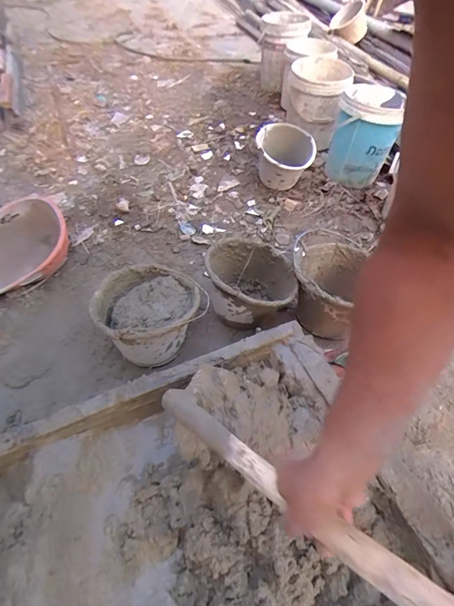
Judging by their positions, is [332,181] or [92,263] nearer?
[92,263]

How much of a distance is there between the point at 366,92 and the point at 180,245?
3.817 feet

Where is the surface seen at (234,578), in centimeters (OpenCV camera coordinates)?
(1.6, 55.0, 66.9)

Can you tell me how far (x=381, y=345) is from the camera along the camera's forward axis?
0.997ft

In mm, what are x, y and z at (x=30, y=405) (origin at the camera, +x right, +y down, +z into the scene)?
(-554, 290, 946)

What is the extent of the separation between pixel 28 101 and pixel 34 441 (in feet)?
7.21

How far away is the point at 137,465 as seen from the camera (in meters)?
0.85

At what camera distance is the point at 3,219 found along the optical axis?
1364 millimetres

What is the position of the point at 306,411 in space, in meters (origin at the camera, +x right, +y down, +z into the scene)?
(0.206, 0.281, 0.864)

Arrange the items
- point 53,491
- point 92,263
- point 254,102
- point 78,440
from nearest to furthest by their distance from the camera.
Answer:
point 53,491, point 78,440, point 92,263, point 254,102

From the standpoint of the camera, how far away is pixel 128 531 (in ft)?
2.49

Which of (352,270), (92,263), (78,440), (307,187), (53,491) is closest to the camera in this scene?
(53,491)

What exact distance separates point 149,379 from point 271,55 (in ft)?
7.54

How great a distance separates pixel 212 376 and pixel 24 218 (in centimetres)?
116.0

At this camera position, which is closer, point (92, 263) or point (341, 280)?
point (341, 280)

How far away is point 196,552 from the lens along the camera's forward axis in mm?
693

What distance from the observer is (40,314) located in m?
1.14

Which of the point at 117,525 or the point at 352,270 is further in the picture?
the point at 352,270

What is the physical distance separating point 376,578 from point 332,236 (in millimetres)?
1287

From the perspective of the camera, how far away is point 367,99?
1.60 meters

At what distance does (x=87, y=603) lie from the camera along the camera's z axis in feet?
2.21

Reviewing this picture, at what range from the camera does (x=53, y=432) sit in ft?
2.58

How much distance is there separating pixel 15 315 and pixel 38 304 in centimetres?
7.7
